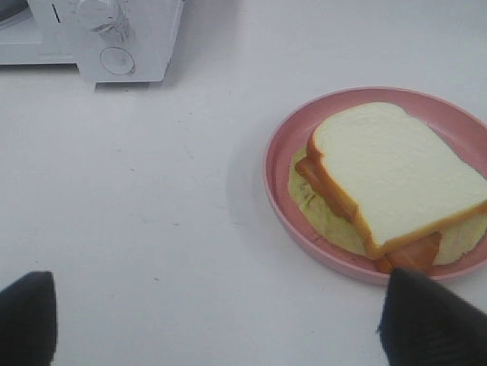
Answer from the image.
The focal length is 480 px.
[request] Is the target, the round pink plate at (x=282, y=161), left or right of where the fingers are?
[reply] right
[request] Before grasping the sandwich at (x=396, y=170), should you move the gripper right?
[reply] Yes
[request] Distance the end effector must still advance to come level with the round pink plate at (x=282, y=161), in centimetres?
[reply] 31.8
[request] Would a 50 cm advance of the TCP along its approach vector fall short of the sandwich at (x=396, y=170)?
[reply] No
